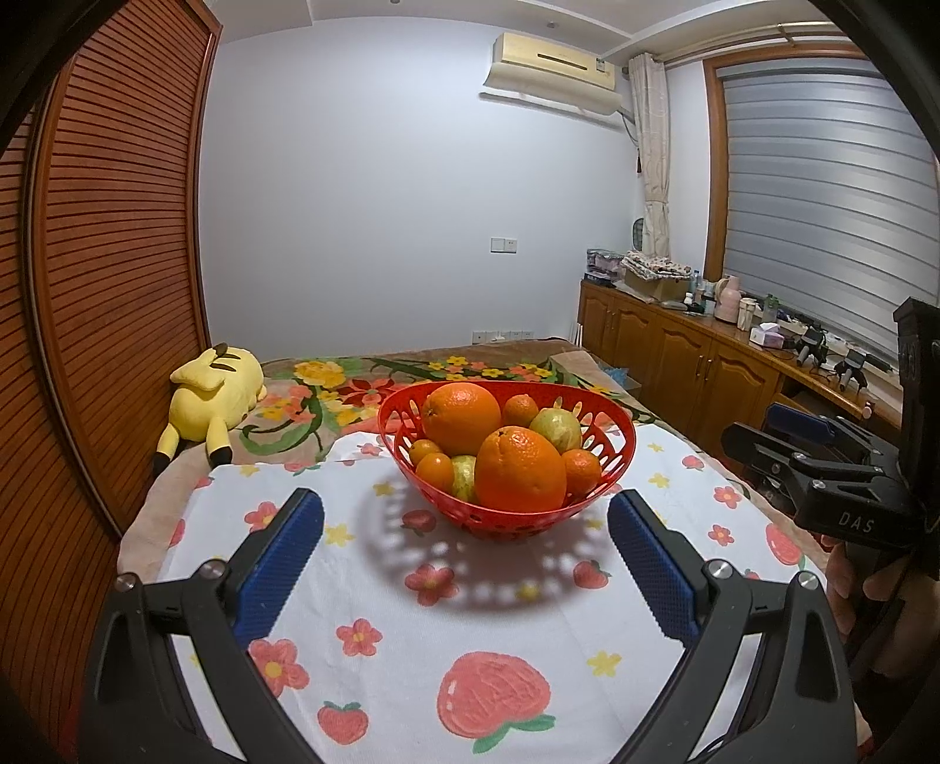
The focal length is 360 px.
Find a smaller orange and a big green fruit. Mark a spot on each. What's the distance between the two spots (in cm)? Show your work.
Smaller orange: at (582, 468), depth ≈ 30.9 cm
Big green fruit: at (556, 425), depth ≈ 35.2 cm
Offset in the image plane ≈ 3.8 cm
Depth offset = 35.2 - 30.9 = 4.3 cm
Total distance = √(offset in the image plane² + depth offset²) = √(3.8² + 4.3²) = 5.7 cm
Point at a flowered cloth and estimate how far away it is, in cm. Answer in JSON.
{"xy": [419, 640], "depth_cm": 22.3}
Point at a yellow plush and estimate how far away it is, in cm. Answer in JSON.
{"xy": [220, 385], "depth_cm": 80.5}
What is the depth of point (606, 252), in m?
2.123
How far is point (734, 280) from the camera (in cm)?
137.1
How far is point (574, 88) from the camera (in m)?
1.528
